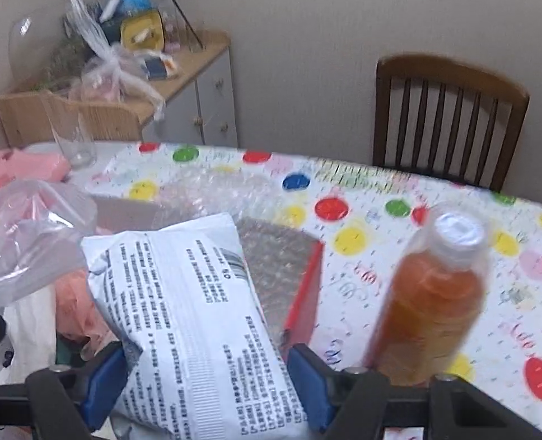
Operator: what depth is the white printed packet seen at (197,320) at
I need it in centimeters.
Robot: 12.9 centimeters, roughly.
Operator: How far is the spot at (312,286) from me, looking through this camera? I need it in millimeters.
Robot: Somewhere near 313 millimeters.
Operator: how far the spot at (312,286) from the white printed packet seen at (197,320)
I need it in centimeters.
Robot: Just about 19.4 centimeters.
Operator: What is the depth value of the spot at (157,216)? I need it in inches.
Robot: Estimated at 14.8 inches.
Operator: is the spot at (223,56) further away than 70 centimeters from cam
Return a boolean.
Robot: True
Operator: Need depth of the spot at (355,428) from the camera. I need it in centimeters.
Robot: 6.9 centimeters or so.
